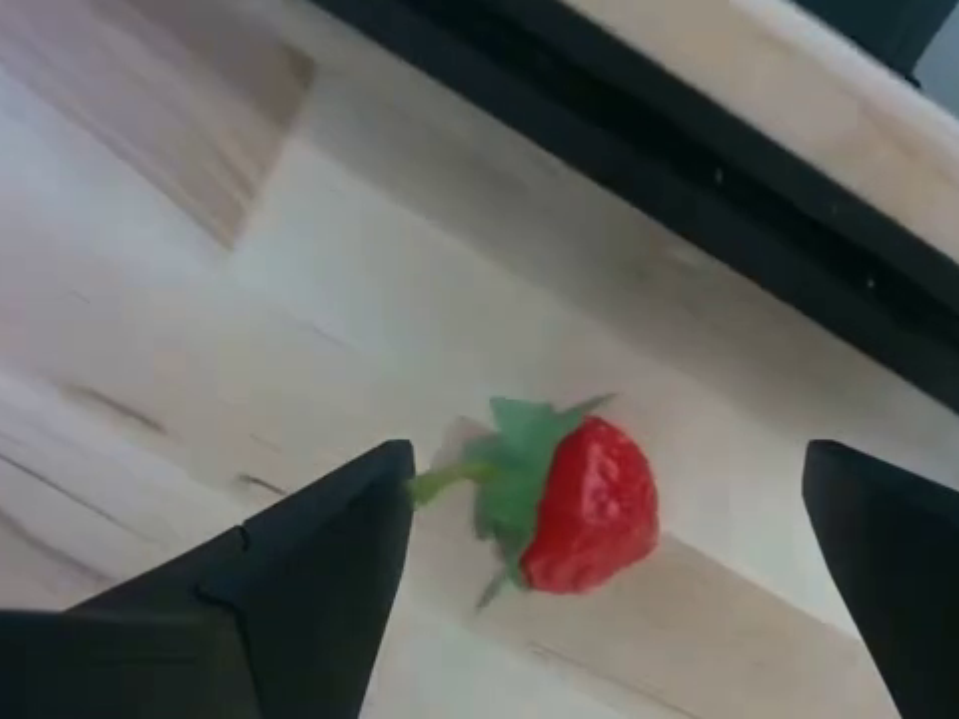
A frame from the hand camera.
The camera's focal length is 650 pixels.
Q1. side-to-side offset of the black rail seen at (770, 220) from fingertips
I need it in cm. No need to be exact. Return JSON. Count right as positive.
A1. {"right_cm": 3}

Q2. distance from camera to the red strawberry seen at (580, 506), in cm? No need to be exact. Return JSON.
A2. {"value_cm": 14}

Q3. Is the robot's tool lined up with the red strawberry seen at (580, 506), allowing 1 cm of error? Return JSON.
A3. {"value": false}

